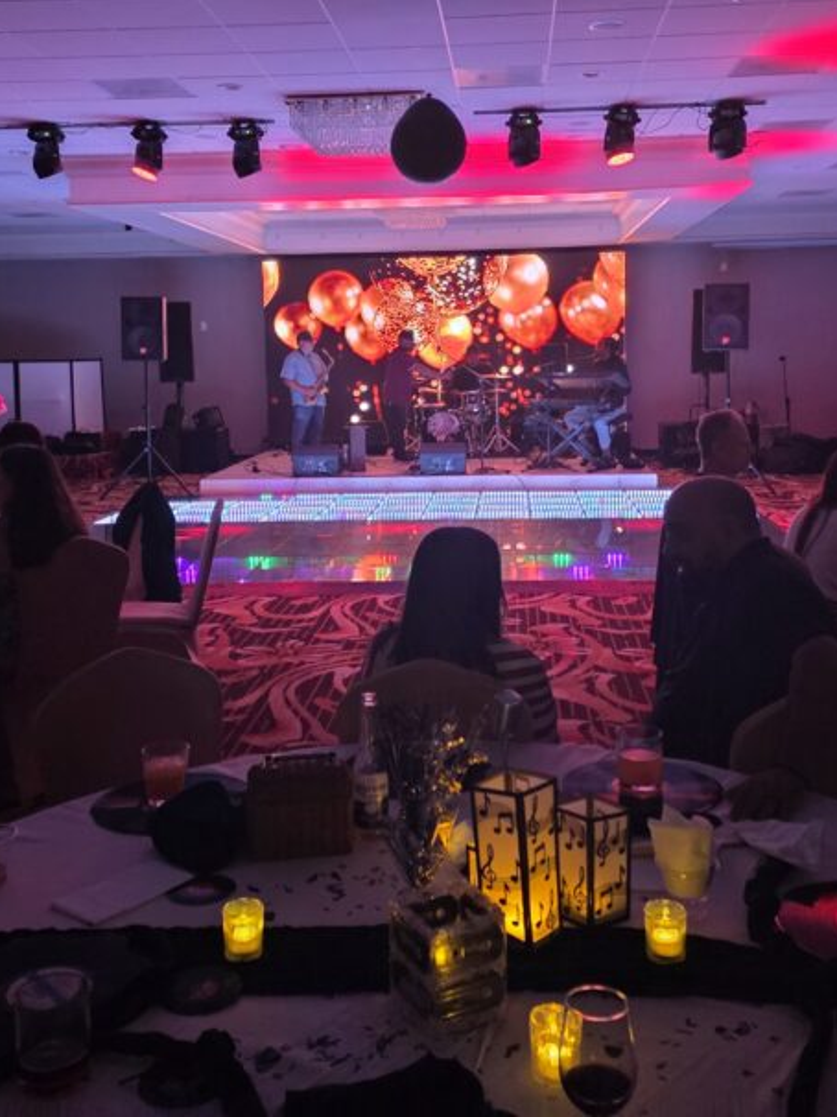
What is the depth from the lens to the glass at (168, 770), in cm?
228.2
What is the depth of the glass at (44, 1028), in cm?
144.4
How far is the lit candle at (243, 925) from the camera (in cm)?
173.8
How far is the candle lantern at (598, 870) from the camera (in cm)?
183.5
